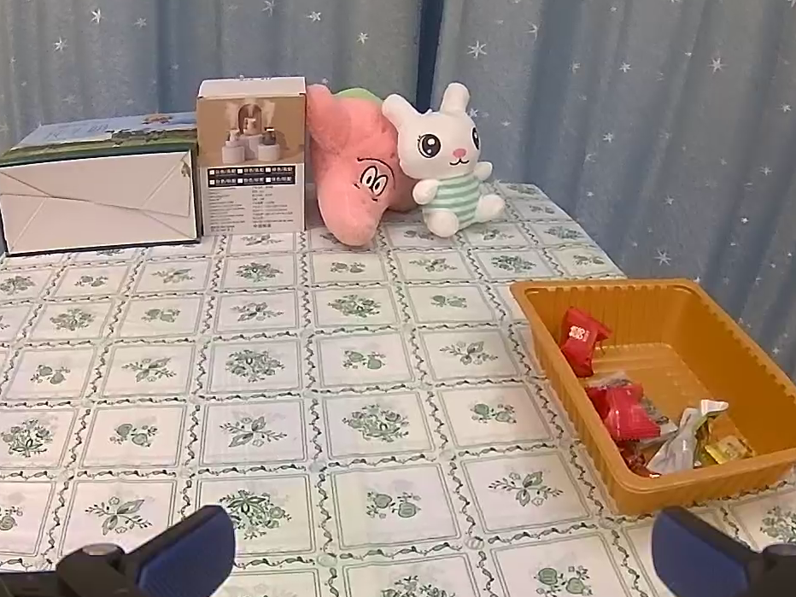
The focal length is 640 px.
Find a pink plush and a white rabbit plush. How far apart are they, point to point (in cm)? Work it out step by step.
Pink plush: pixel (355, 161), depth ≈ 77.6 cm
White rabbit plush: pixel (436, 143), depth ≈ 75.7 cm
Offset in the image plane ≈ 10.3 cm
Depth offset = 77.6 - 75.7 = 1.9 cm
Straight-line distance = √(offset in the image plane² + depth offset²) = √(10.3² + 1.9²) = 10.5 cm
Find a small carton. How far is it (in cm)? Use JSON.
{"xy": [250, 123], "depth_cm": 70.2}
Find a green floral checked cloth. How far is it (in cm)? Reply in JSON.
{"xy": [388, 451], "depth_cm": 49.6}
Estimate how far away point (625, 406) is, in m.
0.485
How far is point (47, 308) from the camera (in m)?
0.599
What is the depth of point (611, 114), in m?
1.004
